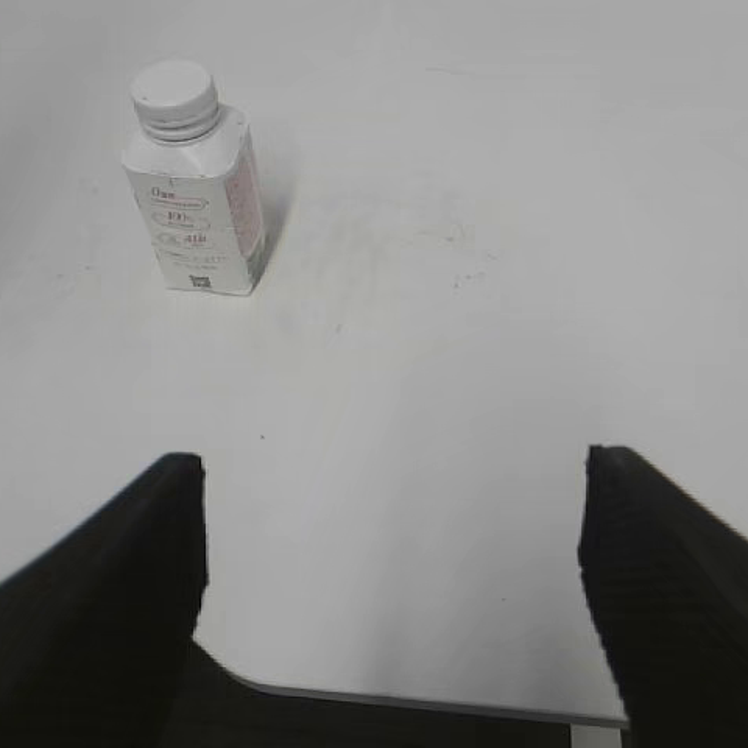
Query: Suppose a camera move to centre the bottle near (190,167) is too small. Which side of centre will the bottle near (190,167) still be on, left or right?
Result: left
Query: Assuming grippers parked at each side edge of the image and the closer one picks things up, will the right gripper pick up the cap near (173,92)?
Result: no
